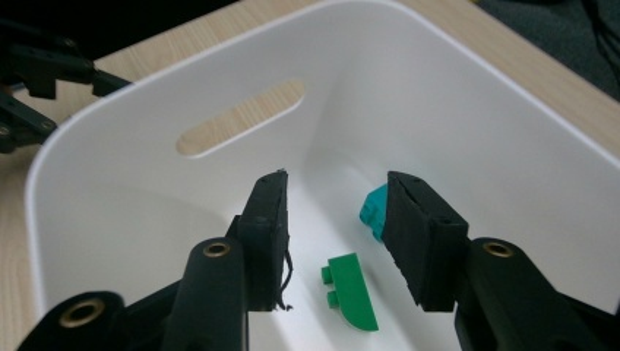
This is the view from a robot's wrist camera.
length estimate for the green block at (x=350, y=297): 1.8 inches
estimated width of the green block at (x=350, y=297): 1.1 inches
the green block at (x=350, y=297) depth (from camera): 8.5 inches
